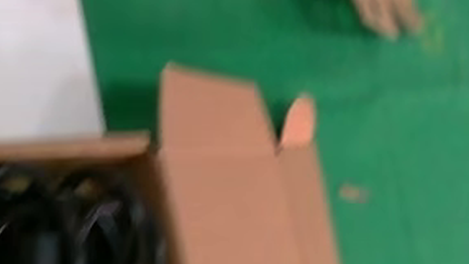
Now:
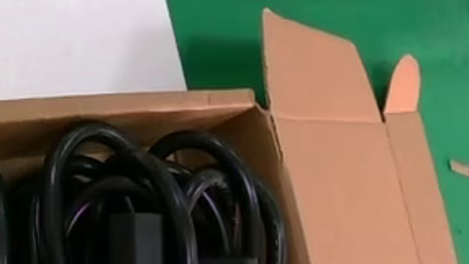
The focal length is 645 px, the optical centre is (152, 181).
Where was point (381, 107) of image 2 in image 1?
[276, 141]
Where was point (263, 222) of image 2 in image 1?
[146, 241]
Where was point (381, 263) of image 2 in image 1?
out of view
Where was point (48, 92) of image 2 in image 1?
out of view
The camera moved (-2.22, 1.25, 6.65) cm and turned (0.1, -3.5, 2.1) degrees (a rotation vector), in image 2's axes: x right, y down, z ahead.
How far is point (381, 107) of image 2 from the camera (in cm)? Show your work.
In image 1: (276, 141)
Lens distortion: small
Without the rotation = (276, 141) rotated by (-0.1, 3.5, -2.1) degrees = (316, 136)
Parallax in x = 316 - 381 = -65 px
Pixels from centre = 316 - 152 = 164 px
Depth = (focal length × move right - pixels from centre × move ahead) / parallax = (645 × (-2.22) - 164 × 6.65) / (-65) = (-1431.9 - 1090.6) / (-65) = -2522.5 / (-65) = 38.8 cm
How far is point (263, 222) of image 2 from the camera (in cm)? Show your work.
In image 1: (146, 241)
Lens distortion: small
Without the rotation = (146, 241) rotated by (-0.1, 3.5, -2.1) degrees = (188, 242)
Parallax in x = 188 - 263 = -75 px
Pixels from centre = 188 - 152 = 36 px
Depth = (focal length × move right - pixels from centre × move ahead) / parallax = (645 × (-2.22) - 36 × 6.65) / (-75) = (-1431.9 - 239.4) / (-75) = -1671.3 / (-75) = 22.3 cm
